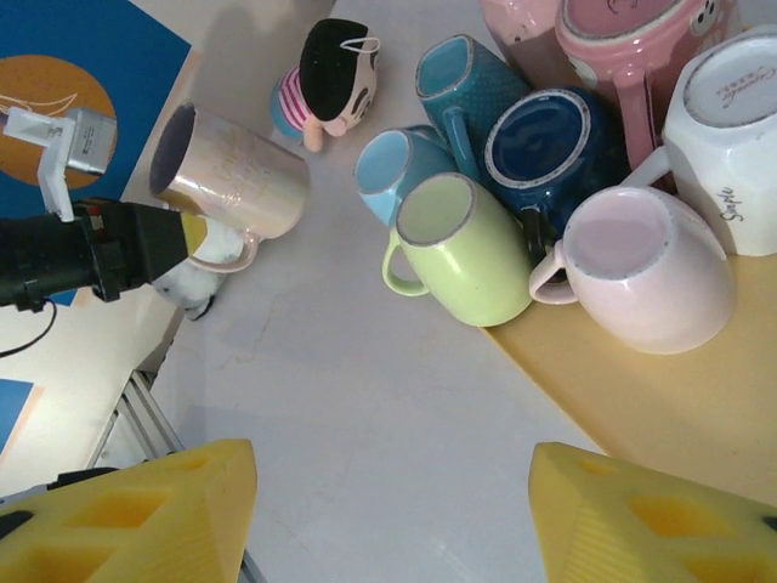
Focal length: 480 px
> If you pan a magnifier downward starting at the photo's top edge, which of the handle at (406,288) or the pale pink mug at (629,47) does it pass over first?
the pale pink mug
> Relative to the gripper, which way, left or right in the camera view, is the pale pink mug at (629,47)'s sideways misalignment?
right
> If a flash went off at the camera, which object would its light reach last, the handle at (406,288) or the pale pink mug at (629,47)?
the handle
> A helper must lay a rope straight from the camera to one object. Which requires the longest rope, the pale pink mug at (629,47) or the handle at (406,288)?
the handle
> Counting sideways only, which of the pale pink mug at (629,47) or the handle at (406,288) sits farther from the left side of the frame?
the pale pink mug
